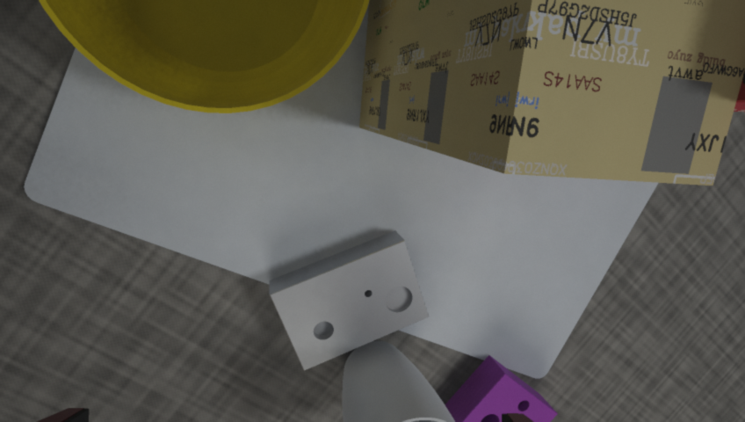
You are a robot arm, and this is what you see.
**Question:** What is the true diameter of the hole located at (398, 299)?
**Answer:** 1.9 centimetres

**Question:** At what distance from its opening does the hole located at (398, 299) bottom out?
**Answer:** 0.4 centimetres

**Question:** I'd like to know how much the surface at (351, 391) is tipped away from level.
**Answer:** 84 degrees

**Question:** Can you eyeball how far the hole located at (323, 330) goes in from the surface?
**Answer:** 0.6 centimetres

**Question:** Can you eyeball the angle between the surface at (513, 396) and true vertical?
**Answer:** 90 degrees

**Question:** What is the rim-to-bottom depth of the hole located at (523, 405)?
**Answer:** 0.7 centimetres

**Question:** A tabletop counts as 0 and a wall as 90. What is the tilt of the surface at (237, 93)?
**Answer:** 59 degrees

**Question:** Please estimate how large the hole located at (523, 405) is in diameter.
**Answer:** 1.0 centimetres

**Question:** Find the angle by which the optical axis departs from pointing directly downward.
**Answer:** 20 degrees

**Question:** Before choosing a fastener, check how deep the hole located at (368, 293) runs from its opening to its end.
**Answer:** 0.6 centimetres

